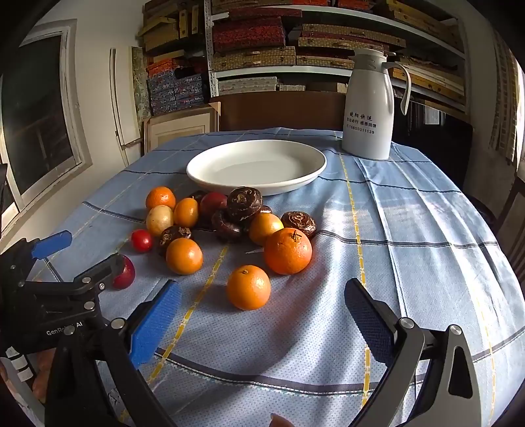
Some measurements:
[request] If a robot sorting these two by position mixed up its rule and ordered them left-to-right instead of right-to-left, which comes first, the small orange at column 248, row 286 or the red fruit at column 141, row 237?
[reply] The red fruit.
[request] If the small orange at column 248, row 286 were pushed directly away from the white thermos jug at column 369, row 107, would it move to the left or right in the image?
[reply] Left.
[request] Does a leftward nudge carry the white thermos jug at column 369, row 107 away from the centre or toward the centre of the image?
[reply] Toward the centre.
